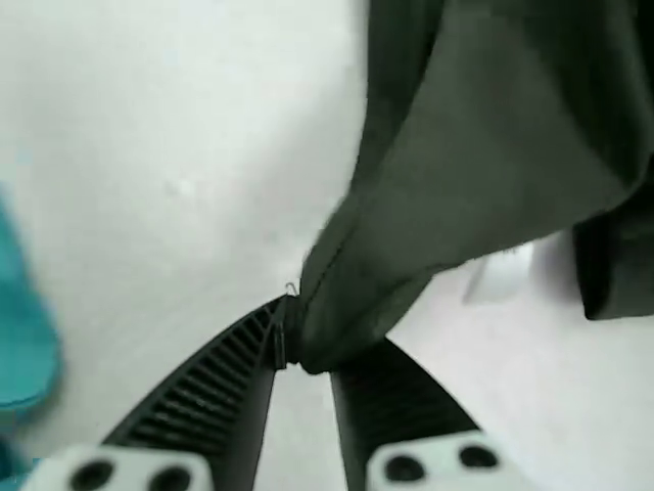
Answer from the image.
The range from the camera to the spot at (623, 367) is 14.2cm.
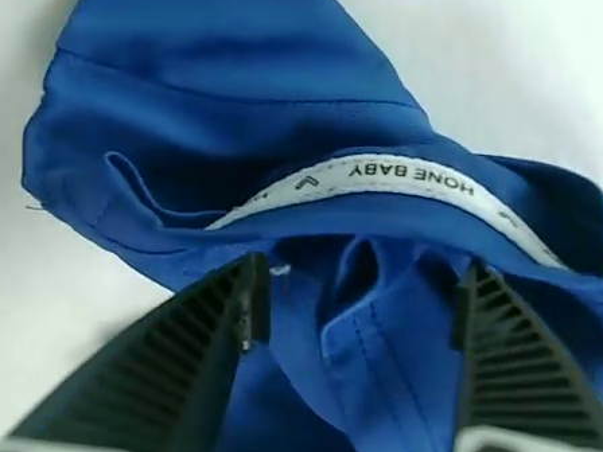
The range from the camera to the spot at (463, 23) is 17.0cm.
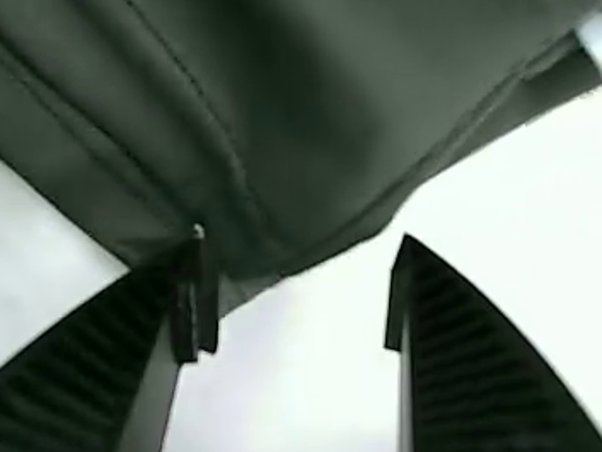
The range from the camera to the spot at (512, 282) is 18.0cm.
